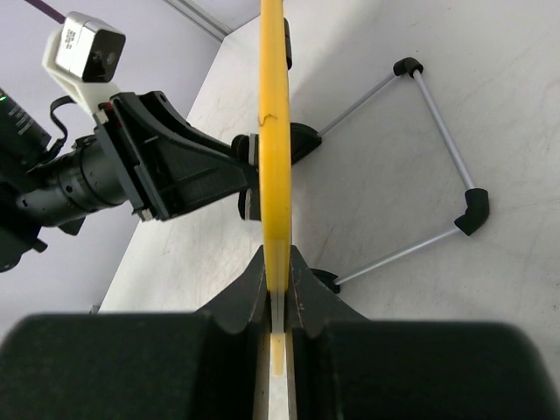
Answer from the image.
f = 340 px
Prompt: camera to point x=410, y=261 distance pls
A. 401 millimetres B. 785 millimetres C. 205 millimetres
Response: C.

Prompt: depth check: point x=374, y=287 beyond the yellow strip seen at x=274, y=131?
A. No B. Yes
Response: B.

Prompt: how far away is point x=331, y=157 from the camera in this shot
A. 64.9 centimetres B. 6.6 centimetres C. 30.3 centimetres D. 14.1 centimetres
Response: C.

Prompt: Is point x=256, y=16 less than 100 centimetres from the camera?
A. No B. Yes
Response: B.

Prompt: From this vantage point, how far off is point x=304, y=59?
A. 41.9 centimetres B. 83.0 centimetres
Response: A.

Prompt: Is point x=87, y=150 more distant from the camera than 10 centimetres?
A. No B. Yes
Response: B.

